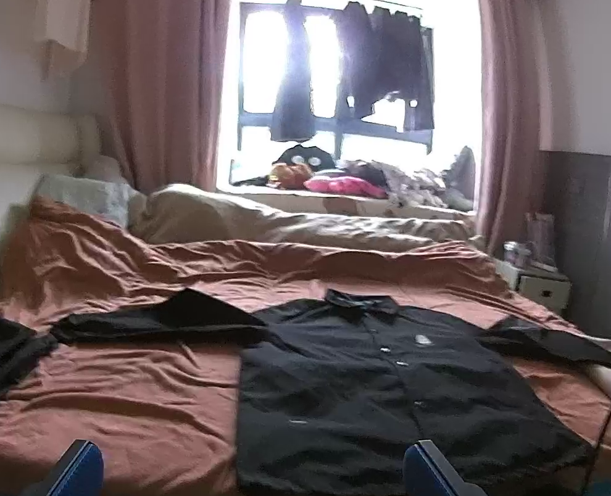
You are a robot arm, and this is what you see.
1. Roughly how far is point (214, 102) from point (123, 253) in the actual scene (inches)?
40.1 in
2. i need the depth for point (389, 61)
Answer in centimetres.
It's roughly 223.2 cm from the lens.
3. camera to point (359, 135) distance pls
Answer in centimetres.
272.4 cm or so.
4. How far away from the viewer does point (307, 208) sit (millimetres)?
Roughly 2067 mm from the viewpoint.
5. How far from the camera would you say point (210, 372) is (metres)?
Roughly 0.556 m.
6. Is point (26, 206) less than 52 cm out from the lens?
Nope
